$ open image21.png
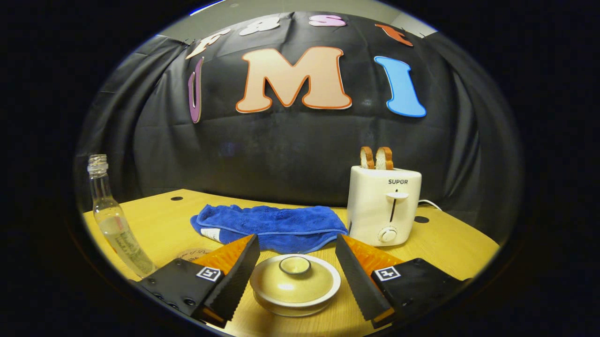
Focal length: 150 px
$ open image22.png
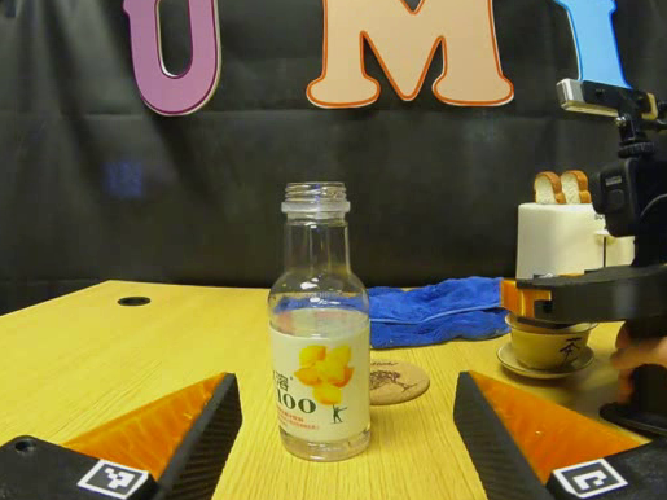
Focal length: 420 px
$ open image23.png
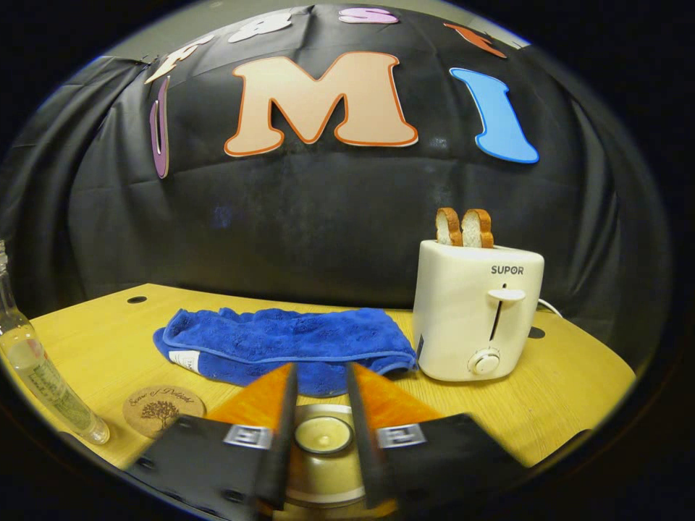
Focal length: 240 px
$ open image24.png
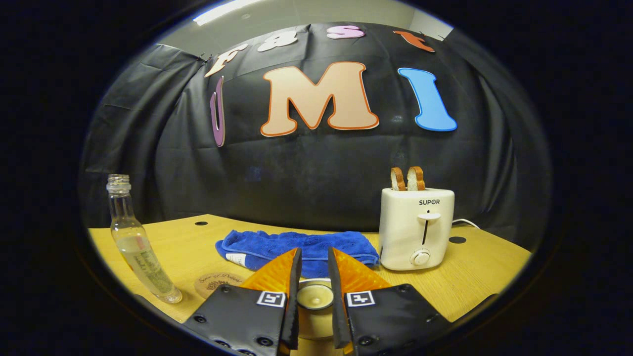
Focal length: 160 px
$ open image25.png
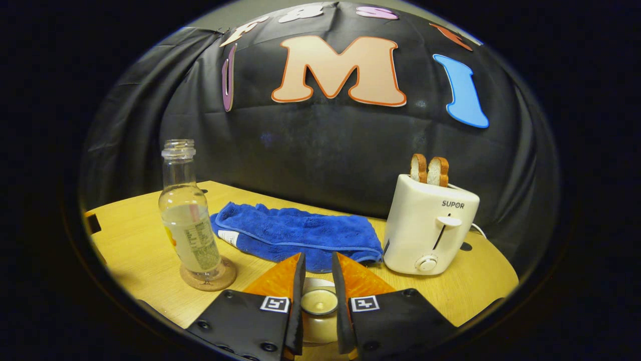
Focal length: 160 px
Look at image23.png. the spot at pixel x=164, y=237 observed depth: 19 in.
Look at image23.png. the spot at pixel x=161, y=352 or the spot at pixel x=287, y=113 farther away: The spot at pixel x=287, y=113.
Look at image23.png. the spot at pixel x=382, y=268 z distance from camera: 18 in.
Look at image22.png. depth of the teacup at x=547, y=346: 12 in.
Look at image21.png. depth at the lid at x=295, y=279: 4 in.
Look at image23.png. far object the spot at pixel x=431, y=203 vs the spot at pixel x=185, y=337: The spot at pixel x=431, y=203.
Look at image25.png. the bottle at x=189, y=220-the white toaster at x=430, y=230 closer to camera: The bottle.
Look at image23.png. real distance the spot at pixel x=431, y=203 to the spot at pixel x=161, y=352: 21 in.
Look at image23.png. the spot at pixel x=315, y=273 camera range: 19 in.
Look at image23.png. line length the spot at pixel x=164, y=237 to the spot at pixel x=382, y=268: 23 in.
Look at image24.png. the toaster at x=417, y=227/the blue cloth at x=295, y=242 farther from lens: The blue cloth.
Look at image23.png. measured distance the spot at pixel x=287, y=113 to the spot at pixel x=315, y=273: 15 in.
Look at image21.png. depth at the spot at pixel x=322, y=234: 11 in.
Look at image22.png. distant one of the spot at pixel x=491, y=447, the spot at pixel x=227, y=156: The spot at pixel x=227, y=156.
